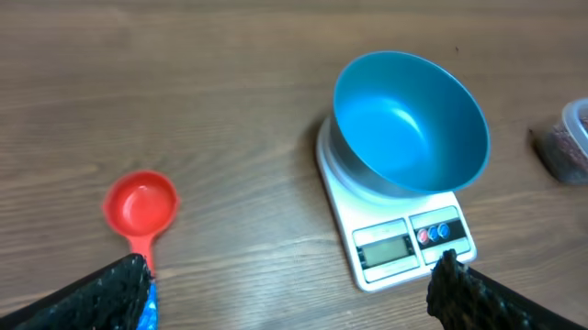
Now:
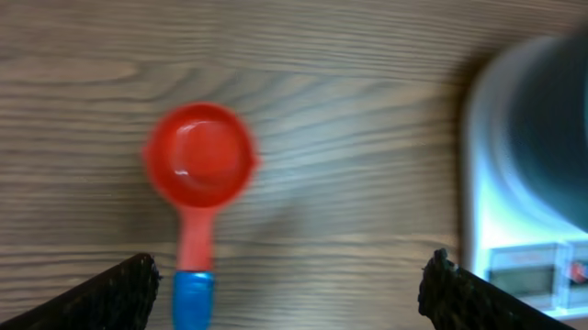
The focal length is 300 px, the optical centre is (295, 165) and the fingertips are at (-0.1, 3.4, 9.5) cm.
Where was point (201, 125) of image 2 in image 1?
[142, 188]
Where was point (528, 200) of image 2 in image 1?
[363, 191]
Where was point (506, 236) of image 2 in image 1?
[362, 219]
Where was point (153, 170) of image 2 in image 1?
[110, 218]
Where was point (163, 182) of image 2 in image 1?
[117, 225]
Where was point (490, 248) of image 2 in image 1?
[352, 231]
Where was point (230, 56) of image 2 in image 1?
[158, 149]
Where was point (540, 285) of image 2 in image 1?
[402, 250]
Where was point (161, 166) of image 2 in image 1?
[115, 215]
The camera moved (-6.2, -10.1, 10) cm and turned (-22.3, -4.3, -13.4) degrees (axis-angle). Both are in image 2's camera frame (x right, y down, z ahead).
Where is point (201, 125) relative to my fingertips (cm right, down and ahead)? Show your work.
Match in image 1: (142, 188)
Lens distortion: small
Without the rotation = (142, 188) rotated by (22.3, 4.3, 13.4) degrees = (173, 34)
Shift in y = 34 - 125 = -91 px
Pixels from centre = 34 - 165 = -131 px
Depth = (focal length * move down - pixels from centre * move ahead) / shift = (300 * (-10.1) - (-131) * 10) / (-91) = (-3030 - (-1310)) / (-91) = -1720 / (-91) = 18.9 cm
Right of the camera = (x - centre x) * depth / focal length = (201 - 295) * 18.9 / 300 = -5.9 cm
Down from the camera = (y - centre y) * depth / focal length = (125 - 165) * 18.9 / 300 = -2.5 cm
Offset = (right, down, depth) - fingertips = (-5.9, -2.5, 18.9) - (-0.1, 3.4, 9.5) = (-5.8, -5.9, 9.4) cm
Between the fingers? no
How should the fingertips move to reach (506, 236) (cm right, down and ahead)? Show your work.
Match in image 1: (362, 219)
Lens distortion: small
Without the rotation = (362, 219) rotated by (22.3, 4.3, 13.4) degrees = (385, 119)
Shift in x = 385 - 506 = -121 px
Pixels from centre = 385 - 295 = 90 px
Depth = (focal length * move right - pixels from centre * move ahead) / shift = (300 * (-6.2) - 90 * 10) / (-121) = (-1860 - 900) / (-121) = -2760 / (-121) = 22.8 cm
Right of the camera: about 16.3 cm
Down from the camera: about 5.4 cm
Offset = (right, down, depth) - fingertips = (16.3, 5.4, 22.8) - (-0.1, 3.4, 9.5) = (16.4, 2.0, 13.3) cm
Between the fingers? no
